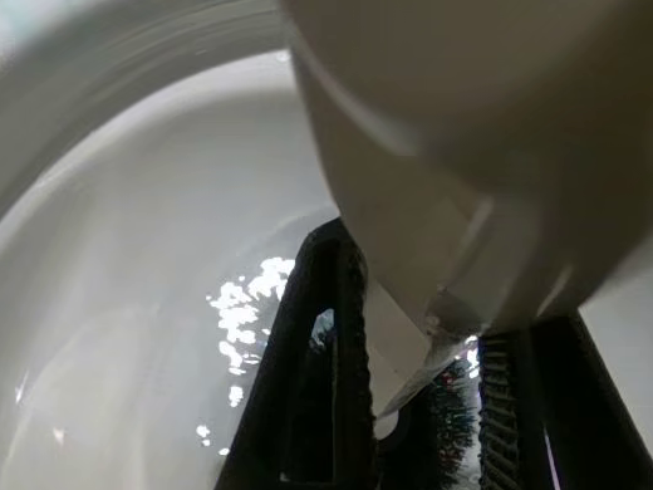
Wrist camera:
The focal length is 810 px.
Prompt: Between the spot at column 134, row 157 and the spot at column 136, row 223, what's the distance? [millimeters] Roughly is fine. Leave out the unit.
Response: 29

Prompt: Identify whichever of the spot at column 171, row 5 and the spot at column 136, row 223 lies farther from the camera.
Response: spot at column 136, row 223

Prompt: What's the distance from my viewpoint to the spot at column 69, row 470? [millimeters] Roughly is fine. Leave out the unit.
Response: 309

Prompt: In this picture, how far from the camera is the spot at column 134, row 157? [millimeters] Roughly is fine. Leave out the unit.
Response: 281

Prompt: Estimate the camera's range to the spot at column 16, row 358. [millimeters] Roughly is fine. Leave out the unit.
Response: 288

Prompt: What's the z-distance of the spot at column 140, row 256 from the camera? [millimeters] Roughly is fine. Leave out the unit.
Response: 311

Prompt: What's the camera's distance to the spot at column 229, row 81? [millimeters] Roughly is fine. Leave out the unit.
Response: 271

